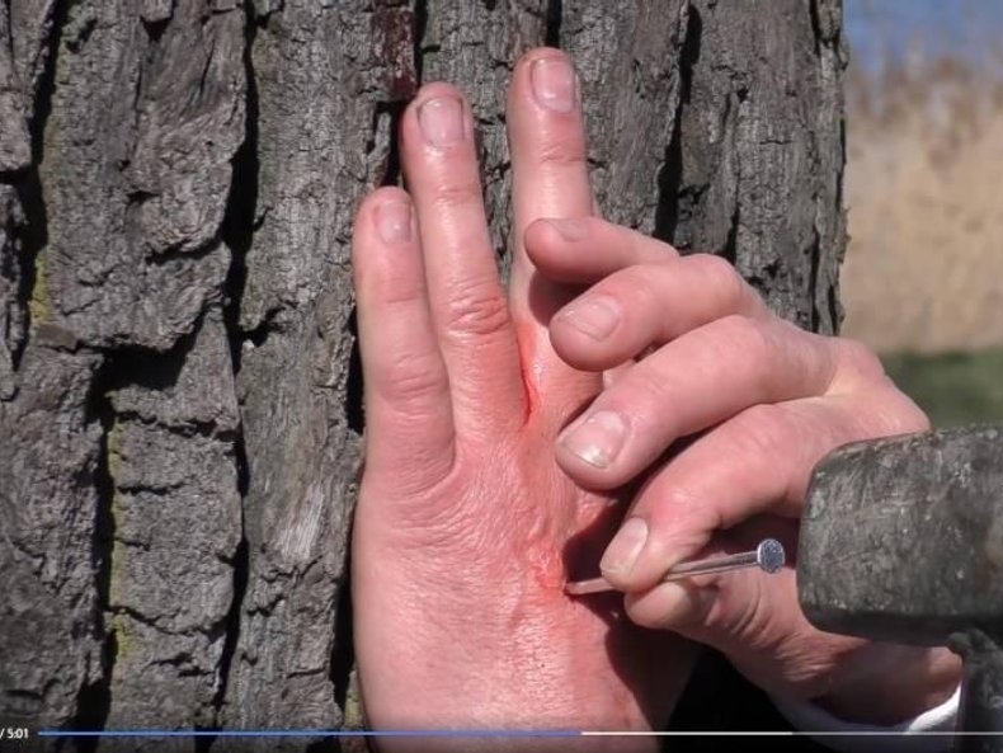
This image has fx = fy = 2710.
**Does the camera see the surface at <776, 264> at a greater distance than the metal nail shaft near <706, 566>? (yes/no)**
yes

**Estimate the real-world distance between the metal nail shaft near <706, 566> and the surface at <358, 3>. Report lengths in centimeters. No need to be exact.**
19cm

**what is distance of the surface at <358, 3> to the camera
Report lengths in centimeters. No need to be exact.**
77cm

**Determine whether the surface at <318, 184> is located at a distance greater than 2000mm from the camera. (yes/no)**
no

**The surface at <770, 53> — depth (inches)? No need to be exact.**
34in

